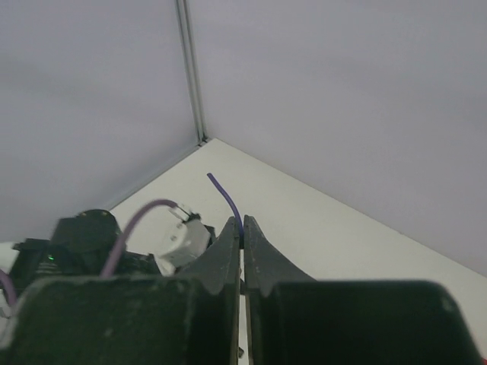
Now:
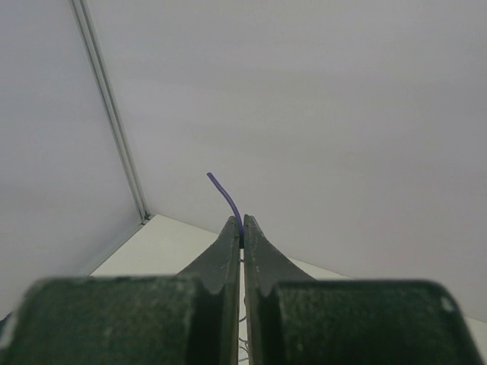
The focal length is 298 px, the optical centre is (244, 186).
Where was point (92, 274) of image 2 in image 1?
[148, 185]
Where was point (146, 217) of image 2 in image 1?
[203, 139]
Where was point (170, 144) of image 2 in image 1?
[240, 63]
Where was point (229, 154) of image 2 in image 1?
[304, 82]
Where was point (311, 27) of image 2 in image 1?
out of view
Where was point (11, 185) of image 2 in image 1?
[82, 84]
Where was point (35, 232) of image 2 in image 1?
[100, 135]
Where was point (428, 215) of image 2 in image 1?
out of view
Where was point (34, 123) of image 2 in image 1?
[106, 19]
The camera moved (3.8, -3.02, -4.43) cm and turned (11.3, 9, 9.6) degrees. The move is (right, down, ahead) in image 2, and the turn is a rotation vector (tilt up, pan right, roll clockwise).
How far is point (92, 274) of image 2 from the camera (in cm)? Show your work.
Match in image 1: (148, 185)
Lens distortion: small
With the camera's turn undone = (148, 185) rotated by (-11.3, -9, -9.6) degrees = (96, 268)
Disparity in y = 268 - 274 = -6 px, too small to triangulate
Depth: about 92.0 cm
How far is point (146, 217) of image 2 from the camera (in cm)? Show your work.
Match in image 1: (203, 139)
Lens distortion: small
With the camera's turn undone = (203, 139) rotated by (-11.3, -9, -9.6) degrees = (152, 209)
Disparity in y = 209 - 217 = -8 px, too small to triangulate
Depth: about 116.0 cm
